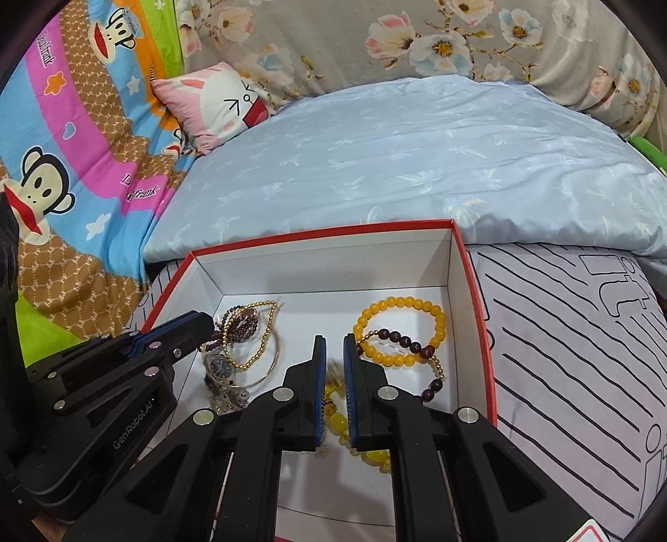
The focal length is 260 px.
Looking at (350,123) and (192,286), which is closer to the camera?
(192,286)

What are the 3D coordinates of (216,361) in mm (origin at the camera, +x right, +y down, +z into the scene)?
(-96, 66, 187)

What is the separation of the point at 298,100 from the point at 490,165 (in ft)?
2.736

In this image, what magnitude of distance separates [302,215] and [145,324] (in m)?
0.178

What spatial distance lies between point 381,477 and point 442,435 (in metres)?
0.084

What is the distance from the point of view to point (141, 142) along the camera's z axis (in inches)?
17.92

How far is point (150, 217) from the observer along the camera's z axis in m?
0.368

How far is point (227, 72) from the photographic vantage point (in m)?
0.648

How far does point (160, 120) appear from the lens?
537 mm

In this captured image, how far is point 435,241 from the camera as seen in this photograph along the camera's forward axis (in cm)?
16.7

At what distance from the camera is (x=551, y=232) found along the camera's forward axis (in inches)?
6.84

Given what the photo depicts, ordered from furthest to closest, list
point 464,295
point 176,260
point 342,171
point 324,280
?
point 176,260
point 342,171
point 324,280
point 464,295

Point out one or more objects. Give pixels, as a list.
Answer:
- yellow bead bracelets (400, 329)

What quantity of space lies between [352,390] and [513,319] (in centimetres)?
14.7

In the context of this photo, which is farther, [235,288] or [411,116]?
[411,116]

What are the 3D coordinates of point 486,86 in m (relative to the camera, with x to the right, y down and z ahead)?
(0.490, -0.626, 0.549)

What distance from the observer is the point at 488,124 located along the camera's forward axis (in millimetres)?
348

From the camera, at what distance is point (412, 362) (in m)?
0.158
